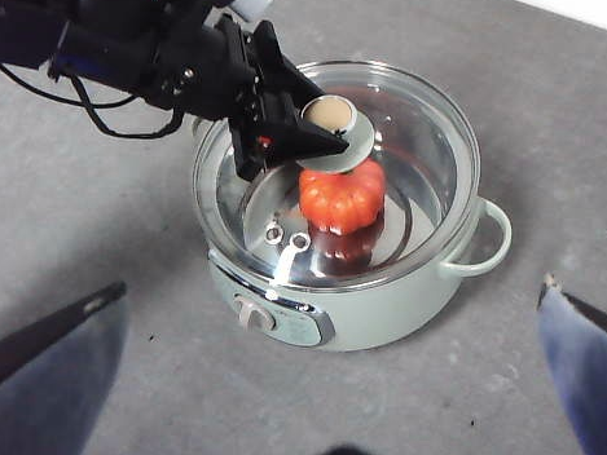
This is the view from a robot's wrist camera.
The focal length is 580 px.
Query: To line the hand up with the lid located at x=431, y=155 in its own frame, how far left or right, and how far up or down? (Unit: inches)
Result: Right 3.5 inches and down 3.7 inches.
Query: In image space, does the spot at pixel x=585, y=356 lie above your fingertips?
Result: No.
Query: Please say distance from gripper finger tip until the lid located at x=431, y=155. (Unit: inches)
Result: 16.2 inches.
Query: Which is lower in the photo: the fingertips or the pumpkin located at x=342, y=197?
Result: The fingertips.
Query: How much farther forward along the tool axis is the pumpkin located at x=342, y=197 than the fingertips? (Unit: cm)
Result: 34.9 centimeters.
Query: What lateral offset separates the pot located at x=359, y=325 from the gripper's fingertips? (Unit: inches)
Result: Right 0.7 inches.
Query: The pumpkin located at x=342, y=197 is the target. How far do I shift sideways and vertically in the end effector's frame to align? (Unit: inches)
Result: Right 0.2 inches and down 4.7 inches.
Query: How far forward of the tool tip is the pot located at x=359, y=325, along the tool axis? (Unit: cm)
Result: 27.5 centimeters.
